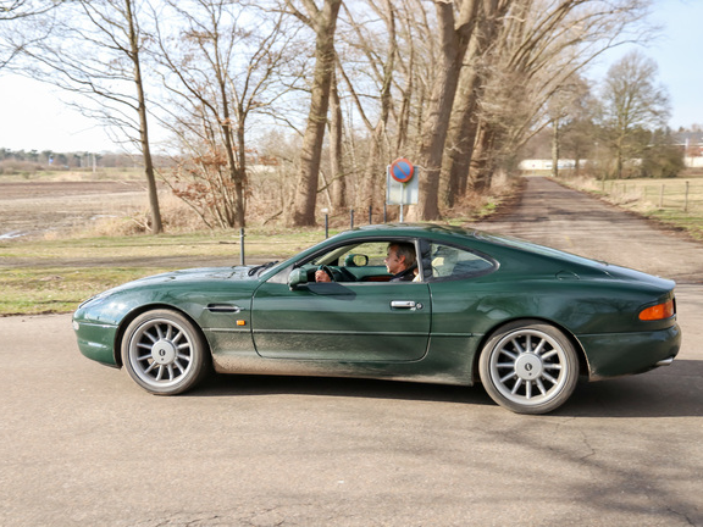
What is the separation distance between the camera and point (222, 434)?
4.61 metres

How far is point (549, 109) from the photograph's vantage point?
52.2 metres

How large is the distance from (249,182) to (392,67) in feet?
23.4

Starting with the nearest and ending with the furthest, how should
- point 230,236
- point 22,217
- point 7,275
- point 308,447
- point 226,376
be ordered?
1. point 308,447
2. point 226,376
3. point 7,275
4. point 230,236
5. point 22,217

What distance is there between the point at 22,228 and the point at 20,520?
102 ft

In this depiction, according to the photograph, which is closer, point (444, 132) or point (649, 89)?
point (444, 132)

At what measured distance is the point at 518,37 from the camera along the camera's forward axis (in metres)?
36.3

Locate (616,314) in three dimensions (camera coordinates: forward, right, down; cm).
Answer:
(493, 182, 35)

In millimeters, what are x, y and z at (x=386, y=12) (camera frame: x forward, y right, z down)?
(28016, 1360, -9812)

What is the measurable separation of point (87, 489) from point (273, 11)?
21.4 meters

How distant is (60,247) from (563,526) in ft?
64.4

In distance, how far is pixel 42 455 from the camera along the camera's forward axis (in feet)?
13.9

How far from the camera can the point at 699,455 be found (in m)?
4.25

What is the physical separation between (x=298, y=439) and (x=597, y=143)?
245 ft

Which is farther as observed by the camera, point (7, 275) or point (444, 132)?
point (444, 132)

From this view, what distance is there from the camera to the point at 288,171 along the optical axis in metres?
31.8

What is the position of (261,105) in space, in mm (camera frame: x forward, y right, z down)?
(24922, -3129, -5510)

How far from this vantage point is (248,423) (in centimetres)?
484

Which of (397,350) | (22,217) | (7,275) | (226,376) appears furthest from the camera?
(22,217)

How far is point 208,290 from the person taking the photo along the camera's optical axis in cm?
546

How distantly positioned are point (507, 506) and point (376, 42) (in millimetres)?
25480

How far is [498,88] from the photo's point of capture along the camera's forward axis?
1143 inches

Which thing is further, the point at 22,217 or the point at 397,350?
the point at 22,217
